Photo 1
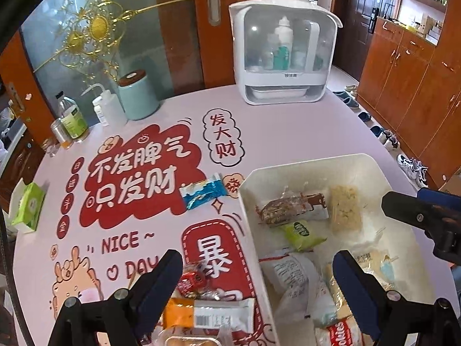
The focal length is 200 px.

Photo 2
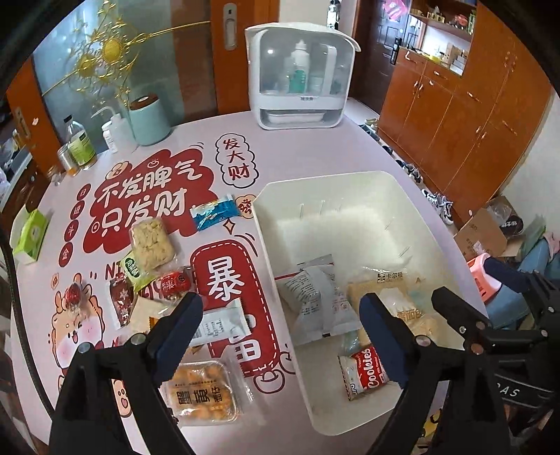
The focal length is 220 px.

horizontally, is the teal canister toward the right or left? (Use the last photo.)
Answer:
left
